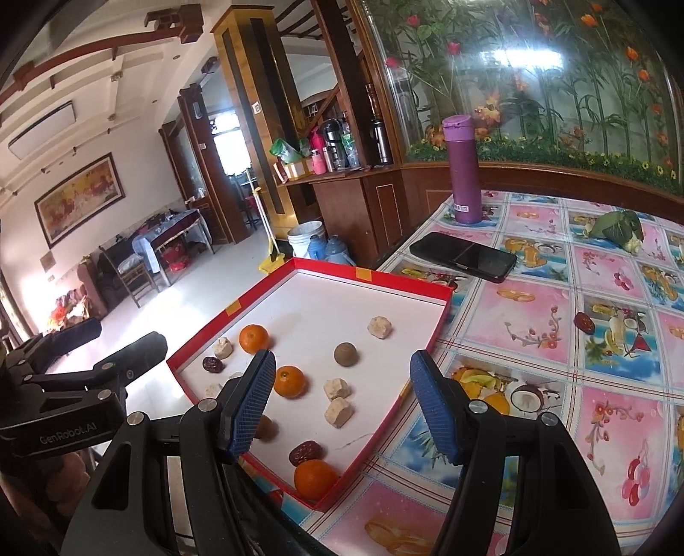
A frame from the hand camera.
Distance of the surface at (198, 131) from the lens? 9.1 feet.
How far away does the surface at (133, 407) sit from the point where this was shot? 4.1 feet.
Less than 8 feet between the lens and the surface at (389, 79)? Yes.
Camera-to-surface at (215, 216) range? 11.5 feet.
